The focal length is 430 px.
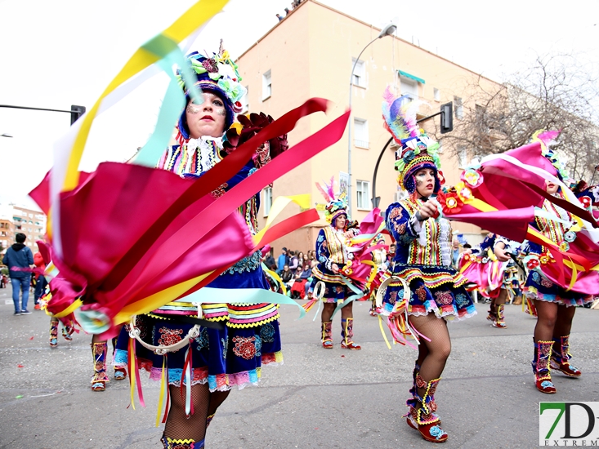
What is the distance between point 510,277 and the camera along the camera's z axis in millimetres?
8060

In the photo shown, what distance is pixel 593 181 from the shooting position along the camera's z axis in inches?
603

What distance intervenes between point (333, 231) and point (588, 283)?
11.7 ft

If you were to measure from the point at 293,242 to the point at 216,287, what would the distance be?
17544mm

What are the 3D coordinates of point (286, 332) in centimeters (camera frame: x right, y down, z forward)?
(-23, 191, 757)

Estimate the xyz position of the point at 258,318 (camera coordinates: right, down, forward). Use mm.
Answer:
(-191, 444, 2019)

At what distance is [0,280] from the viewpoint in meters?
33.1

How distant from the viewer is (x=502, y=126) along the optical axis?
1516 centimetres

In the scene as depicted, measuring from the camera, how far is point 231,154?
138 centimetres

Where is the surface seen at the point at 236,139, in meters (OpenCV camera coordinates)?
(-0.28, -0.38, 1.92)

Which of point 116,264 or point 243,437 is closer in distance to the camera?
point 116,264

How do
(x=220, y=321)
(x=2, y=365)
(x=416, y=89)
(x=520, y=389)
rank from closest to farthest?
(x=220, y=321)
(x=520, y=389)
(x=2, y=365)
(x=416, y=89)

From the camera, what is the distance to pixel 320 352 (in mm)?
5872

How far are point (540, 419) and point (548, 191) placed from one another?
1.99 metres

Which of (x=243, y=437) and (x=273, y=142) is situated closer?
(x=273, y=142)

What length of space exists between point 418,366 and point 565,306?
189 cm

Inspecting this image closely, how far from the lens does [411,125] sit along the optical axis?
3.49m

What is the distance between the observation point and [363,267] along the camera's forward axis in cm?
639

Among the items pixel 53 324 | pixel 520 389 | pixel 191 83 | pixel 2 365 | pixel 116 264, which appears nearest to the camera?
pixel 191 83

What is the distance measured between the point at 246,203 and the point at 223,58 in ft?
2.79

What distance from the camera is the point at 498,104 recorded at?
15858 millimetres

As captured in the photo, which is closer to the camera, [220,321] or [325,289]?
[220,321]

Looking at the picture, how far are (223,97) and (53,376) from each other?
432cm
